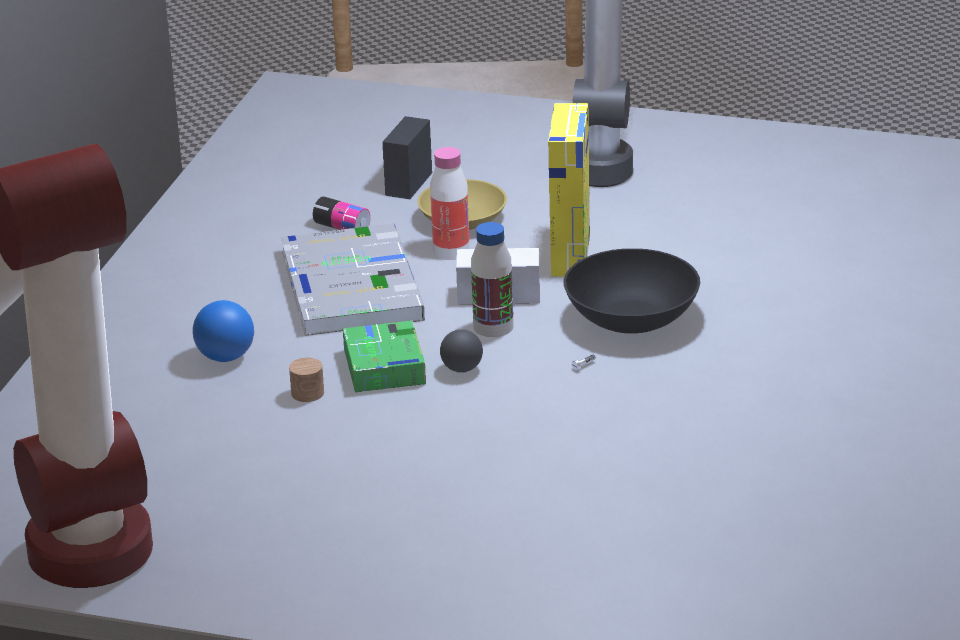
The 3D distance between the bottle located at 491,282 and the bowl located at 631,289 comes to eighteen centimetres.
The depth at point 479,339 is two hundred eighty-eight centimetres.
The direct distance between the box located at 407,157 and point 846,499 works out to eighty centimetres.
From point 928,57 to point 367,317 it is two hundred seventy-eight centimetres.
The box located at 407,157 appears at a camera distance of three hundred twenty-one centimetres.
